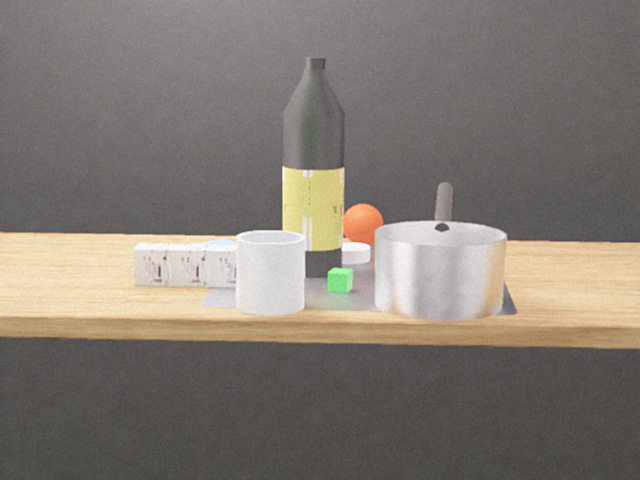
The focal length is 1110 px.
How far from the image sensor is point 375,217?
5.890 ft

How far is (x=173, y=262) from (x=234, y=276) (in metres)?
0.086

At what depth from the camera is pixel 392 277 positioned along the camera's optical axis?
1.390 m

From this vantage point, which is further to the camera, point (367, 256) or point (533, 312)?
point (367, 256)

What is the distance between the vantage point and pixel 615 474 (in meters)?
2.237

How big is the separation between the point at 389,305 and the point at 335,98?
33.6 cm

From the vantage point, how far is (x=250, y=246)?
4.522 feet

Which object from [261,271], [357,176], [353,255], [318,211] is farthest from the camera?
[357,176]

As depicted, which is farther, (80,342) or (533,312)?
(80,342)

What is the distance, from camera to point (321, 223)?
157.6cm

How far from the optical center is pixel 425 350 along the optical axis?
219.7cm

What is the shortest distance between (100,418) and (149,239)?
55.6cm

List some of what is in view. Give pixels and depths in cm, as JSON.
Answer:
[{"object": "mug", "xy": [270, 272], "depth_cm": 137.8}, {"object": "box", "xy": [185, 265], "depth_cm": 152.3}]

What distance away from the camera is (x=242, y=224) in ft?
7.075

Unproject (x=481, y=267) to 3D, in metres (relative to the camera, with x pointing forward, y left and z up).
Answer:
(1.368, -0.199, -0.034)

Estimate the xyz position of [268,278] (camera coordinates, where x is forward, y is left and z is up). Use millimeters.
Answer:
(1379, 64, -48)

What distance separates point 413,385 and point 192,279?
810 millimetres

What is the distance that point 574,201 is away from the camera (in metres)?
2.130
